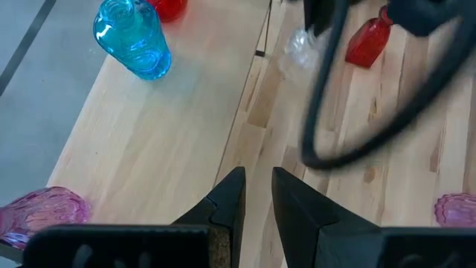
Counting objects from the left edge of the photo, would the pink ribbed vase at (455, 207) be counted before the red vase at (367, 42)?
No
Does the red vase at (367, 42) appear somewhere other than right of the photo's centre?
No
If pixel size alone were used to judge real size, would that method underestimate or overestimate the red vase at (367, 42) relative to the round teal-blue vase at (129, 37)?
Underestimate
Passing an item from the spot of the round teal-blue vase at (129, 37) to the spot of the pink ribbed vase at (455, 207), which image direction does it move: left or right?
Right
